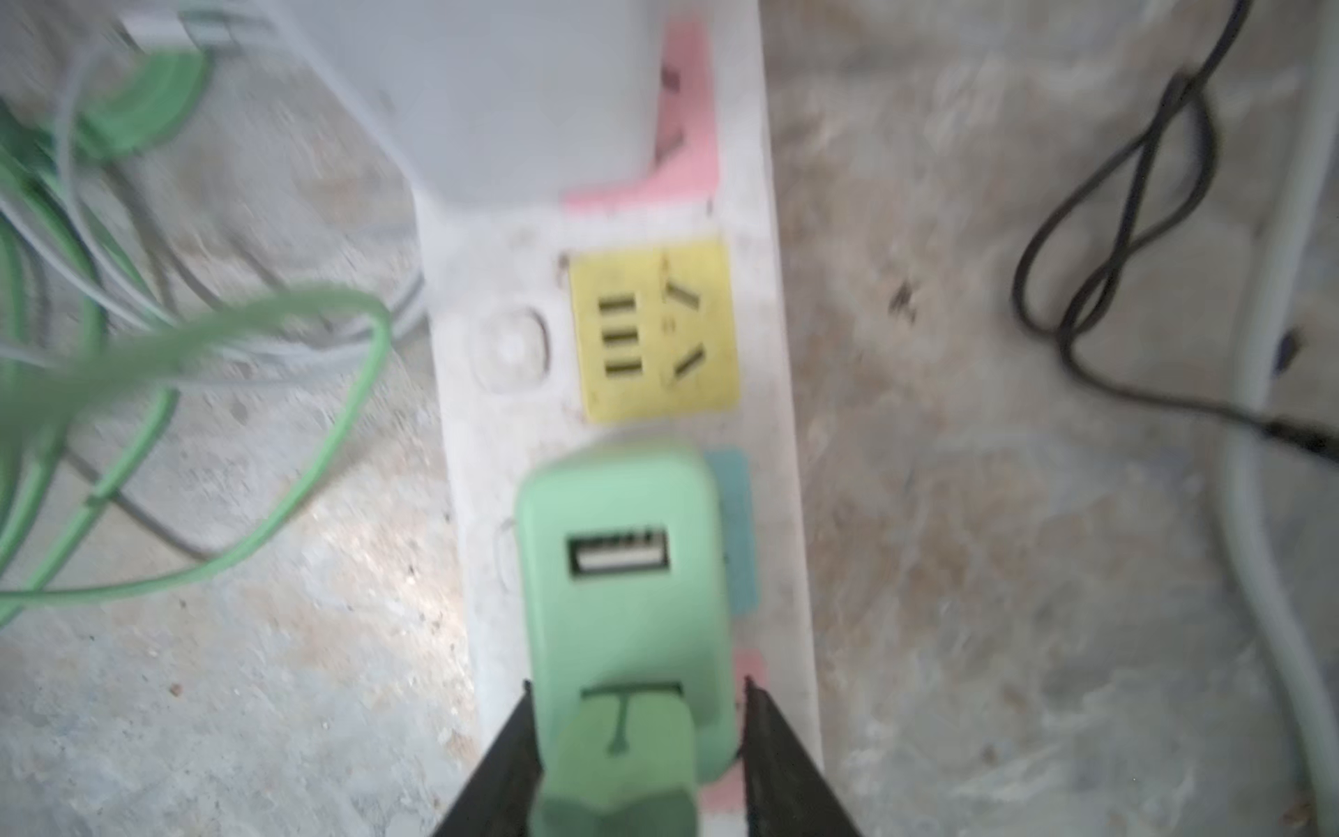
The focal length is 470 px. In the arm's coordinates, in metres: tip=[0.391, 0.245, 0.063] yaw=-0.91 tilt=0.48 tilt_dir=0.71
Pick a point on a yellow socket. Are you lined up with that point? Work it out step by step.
Yellow socket: at (656, 333)
Going straight down, the gripper lands at: (643, 637)
Error right in the image ~ 0.004 m
Error up in the image ~ 0.074 m
Image right, in the arm's axes = (cos(yaw), sin(yaw)) = (cos(-0.91), sin(-0.91)) = (0.614, -0.790)
Image up, in the arm's axes = (-sin(yaw), cos(yaw)) = (0.790, 0.614)
Move = error right * image right + error up * image up = 0.004 * (0.614, -0.790) + 0.074 * (0.790, 0.614) = (0.061, 0.042) m
New position = tip + move = (0.391, 0.245) + (0.061, 0.042) = (0.452, 0.287) m
Length of the move = sqrt(0.061**2 + 0.042**2) = 0.074 m
Lined up (within 0.02 m)? 0.074 >= 0.02, so no
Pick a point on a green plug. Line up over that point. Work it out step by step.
Green plug: at (624, 579)
Going straight down, the gripper lands at: (643, 637)
Error right in the image ~ 0.000 m
Error up in the image ~ 0.036 m
Image right, in the arm's axes = (cos(yaw), sin(yaw)) = (cos(-0.91), sin(-0.91)) = (0.614, -0.790)
Image up, in the arm's axes = (-sin(yaw), cos(yaw)) = (0.790, 0.614)
Move = error right * image right + error up * image up = 0.000 * (0.614, -0.790) + 0.036 * (0.790, 0.614) = (0.028, 0.022) m
New position = tip + move = (0.391, 0.245) + (0.028, 0.022) = (0.419, 0.267) m
Length of the move = sqrt(0.028**2 + 0.022**2) = 0.036 m
Lined up before the move (within 0.02 m)? 0.036 >= 0.02, so no
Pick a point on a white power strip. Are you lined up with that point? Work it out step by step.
White power strip: at (463, 405)
Going straight down, the gripper lands at: (643, 637)
Error right in the image ~ -0.038 m
Error up in the image ~ 0.060 m
Image right, in the arm's axes = (cos(yaw), sin(yaw)) = (cos(-0.91), sin(-0.91)) = (0.614, -0.790)
Image up, in the arm's axes = (-sin(yaw), cos(yaw)) = (0.790, 0.614)
Move = error right * image right + error up * image up = -0.038 * (0.614, -0.790) + 0.060 * (0.790, 0.614) = (0.024, 0.067) m
New position = tip + move = (0.391, 0.245) + (0.024, 0.067) = (0.415, 0.312) m
Length of the move = sqrt(0.024**2 + 0.067**2) = 0.071 m
Lined up (within 0.02 m)? 0.071 >= 0.02, so no
